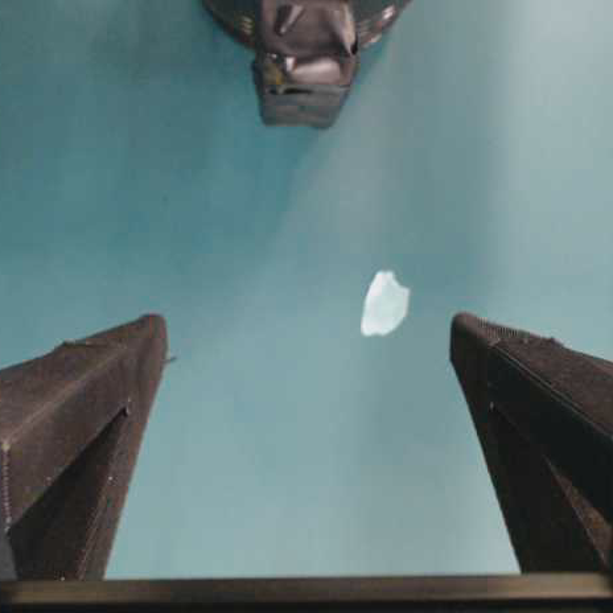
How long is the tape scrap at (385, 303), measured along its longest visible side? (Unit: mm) Roughly 18 mm.
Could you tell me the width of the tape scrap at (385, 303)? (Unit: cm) Roughly 1.3 cm.
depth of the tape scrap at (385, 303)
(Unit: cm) Roughly 23.9 cm.
